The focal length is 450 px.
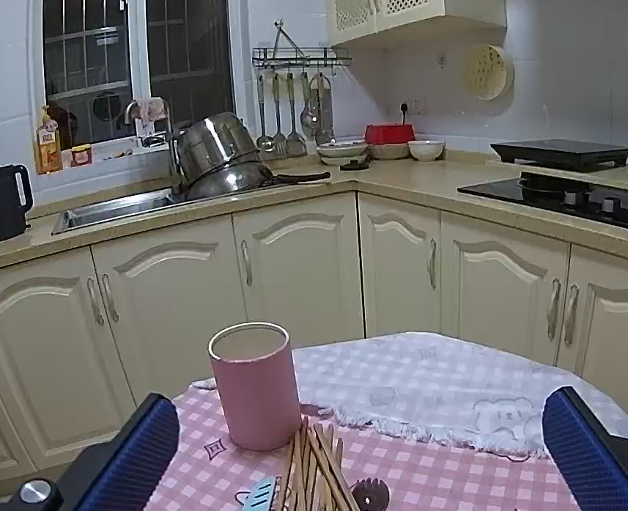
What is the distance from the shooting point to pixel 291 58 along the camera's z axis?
6.058 feet

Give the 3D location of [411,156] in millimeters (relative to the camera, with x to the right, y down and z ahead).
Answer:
(422, -437, 1924)

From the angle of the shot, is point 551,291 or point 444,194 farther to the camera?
point 444,194

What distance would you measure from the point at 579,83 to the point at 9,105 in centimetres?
201.7

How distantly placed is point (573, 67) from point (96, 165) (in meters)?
1.762

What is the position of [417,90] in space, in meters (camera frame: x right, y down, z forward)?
(0.453, -0.749, 1.917)

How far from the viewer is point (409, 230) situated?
1281 mm

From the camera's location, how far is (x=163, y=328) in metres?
1.294

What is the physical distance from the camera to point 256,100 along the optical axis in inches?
72.61

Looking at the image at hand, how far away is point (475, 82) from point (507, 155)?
65.9cm

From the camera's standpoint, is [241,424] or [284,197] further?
[284,197]

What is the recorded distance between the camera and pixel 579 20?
112.6 cm

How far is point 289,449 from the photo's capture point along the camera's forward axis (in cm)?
42.0

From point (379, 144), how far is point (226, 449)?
1.681 m

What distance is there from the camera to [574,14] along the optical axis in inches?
44.48

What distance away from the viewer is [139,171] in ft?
5.576

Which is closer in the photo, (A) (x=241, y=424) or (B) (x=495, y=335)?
(A) (x=241, y=424)
